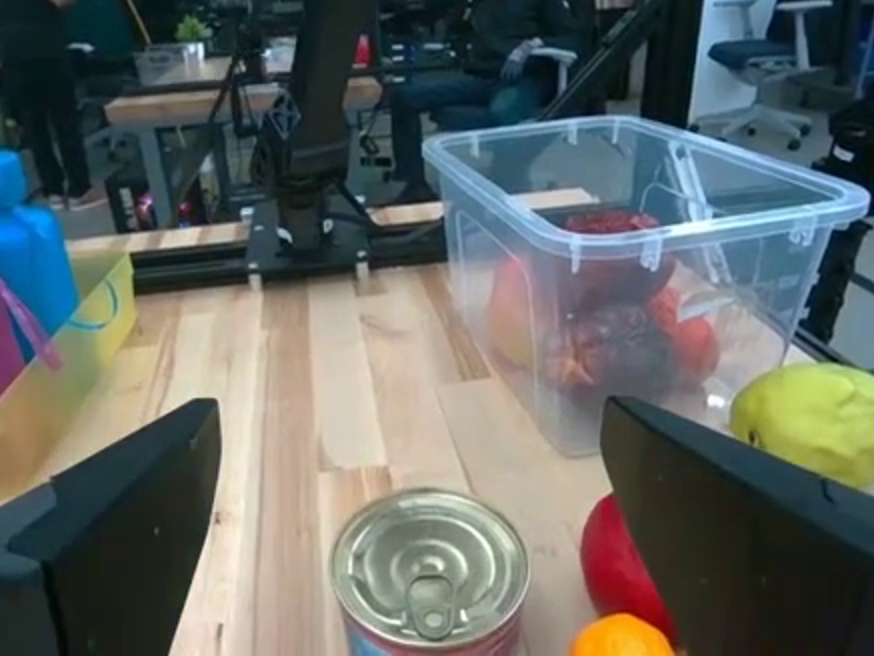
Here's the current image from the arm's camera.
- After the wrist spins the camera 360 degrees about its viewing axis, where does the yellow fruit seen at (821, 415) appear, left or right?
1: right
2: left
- 1
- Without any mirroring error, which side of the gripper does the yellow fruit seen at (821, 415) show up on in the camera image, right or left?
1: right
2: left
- 1
